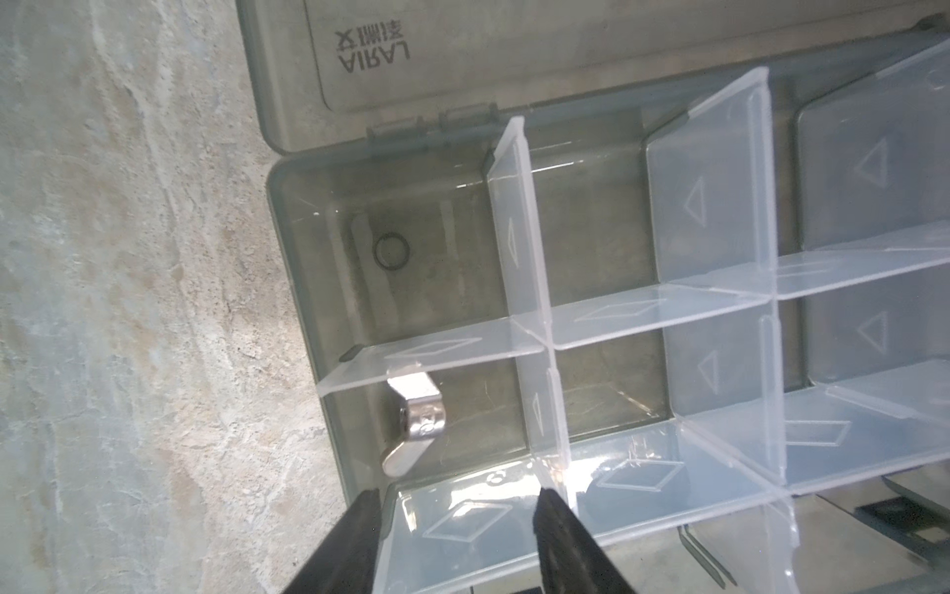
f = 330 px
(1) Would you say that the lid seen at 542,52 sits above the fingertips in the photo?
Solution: yes
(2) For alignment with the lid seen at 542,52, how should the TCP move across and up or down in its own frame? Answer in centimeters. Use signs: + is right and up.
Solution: 3.8, 11.8
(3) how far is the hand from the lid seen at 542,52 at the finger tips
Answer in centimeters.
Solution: 17.0
